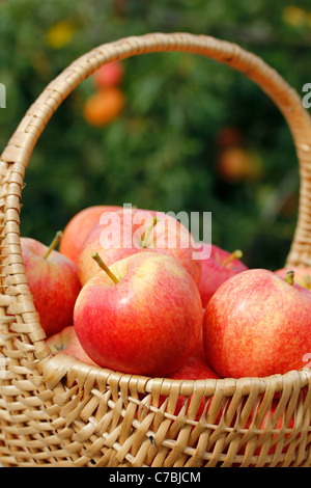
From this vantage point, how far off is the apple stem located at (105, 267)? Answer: 18.7 inches
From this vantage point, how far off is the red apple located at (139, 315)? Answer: 18.0 inches
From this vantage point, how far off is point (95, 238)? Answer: 21.2 inches
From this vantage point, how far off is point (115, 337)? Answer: 18.0 inches
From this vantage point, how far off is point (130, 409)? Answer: 17.5 inches
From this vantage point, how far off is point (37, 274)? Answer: 20.7 inches
